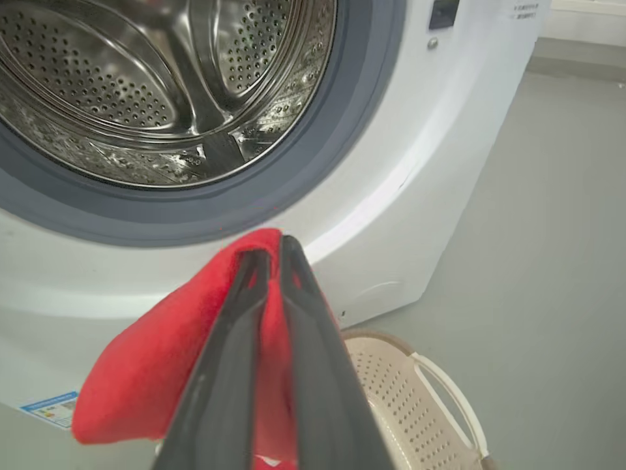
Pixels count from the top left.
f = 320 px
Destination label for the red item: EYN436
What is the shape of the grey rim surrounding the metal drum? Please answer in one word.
Circular

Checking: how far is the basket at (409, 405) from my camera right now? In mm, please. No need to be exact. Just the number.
439

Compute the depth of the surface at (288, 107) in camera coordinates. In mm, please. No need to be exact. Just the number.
558

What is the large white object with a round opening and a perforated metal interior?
It is a front-loading washing machine.

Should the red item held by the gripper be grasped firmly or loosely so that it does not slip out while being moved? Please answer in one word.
Firmly

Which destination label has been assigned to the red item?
Label EYN436

